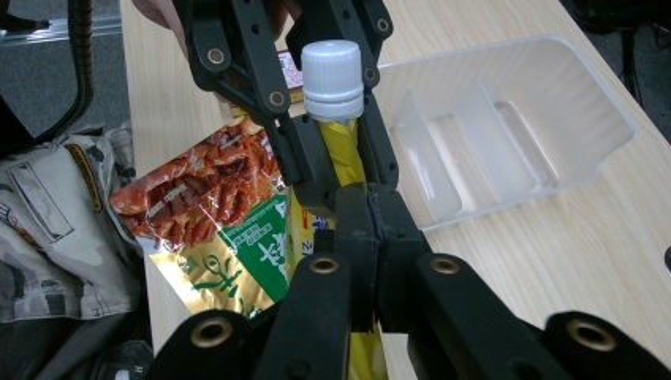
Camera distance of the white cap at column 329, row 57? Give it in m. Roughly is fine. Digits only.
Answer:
0.11
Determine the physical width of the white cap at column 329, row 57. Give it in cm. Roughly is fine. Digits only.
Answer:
2
